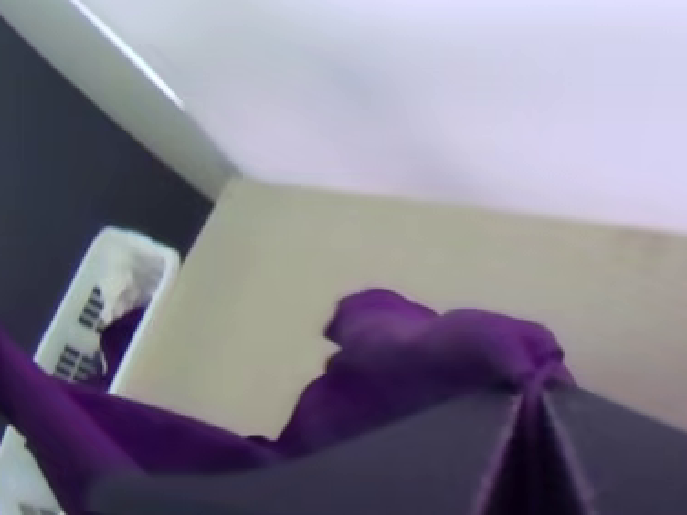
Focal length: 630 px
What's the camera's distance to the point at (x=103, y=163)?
That's 1682 millimetres.
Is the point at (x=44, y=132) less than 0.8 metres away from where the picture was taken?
No.
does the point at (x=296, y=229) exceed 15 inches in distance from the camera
Yes.
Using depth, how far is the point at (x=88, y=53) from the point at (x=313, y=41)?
It comes to 802 millimetres.
